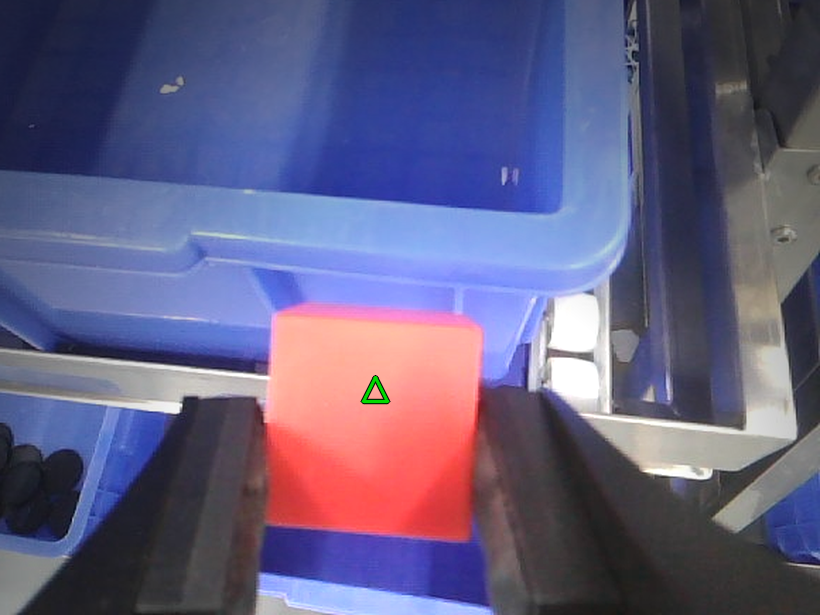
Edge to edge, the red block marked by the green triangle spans 3.3 cm.
